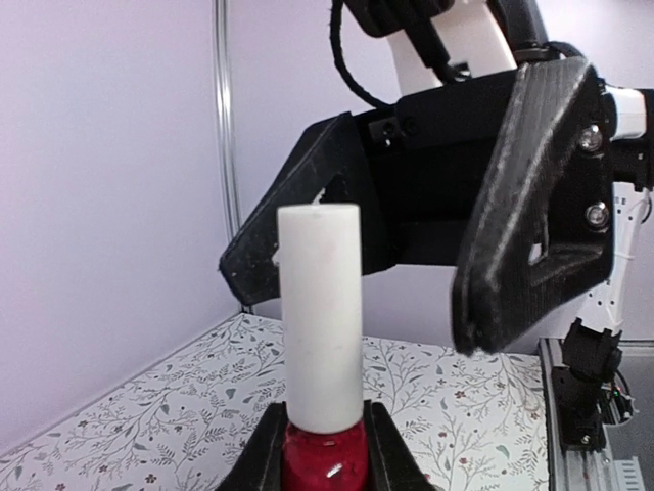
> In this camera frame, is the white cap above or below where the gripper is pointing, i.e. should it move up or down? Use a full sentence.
In the gripper's camera frame, the direction toward the white cap is up.
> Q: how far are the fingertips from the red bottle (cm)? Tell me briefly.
Distance from the fingertips to the red bottle: 3.6 centimeters.
